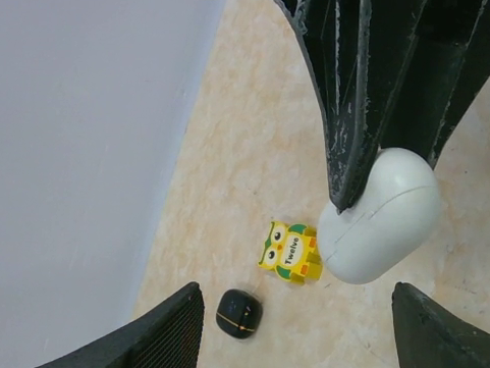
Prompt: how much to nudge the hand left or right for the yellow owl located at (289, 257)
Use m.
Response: 0.008 meters left

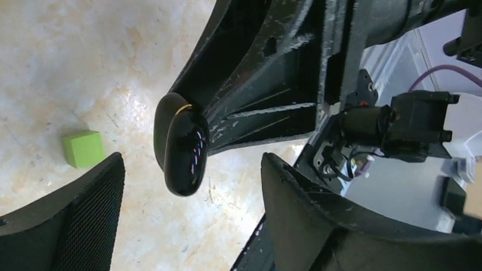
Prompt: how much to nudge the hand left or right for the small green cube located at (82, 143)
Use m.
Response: 0.090 meters left

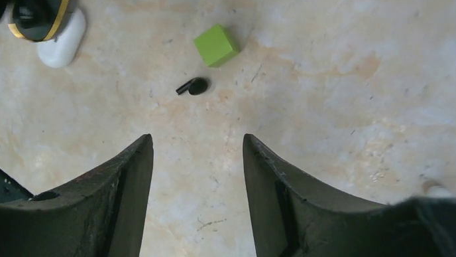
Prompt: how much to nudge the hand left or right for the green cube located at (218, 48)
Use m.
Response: 0.014 meters right

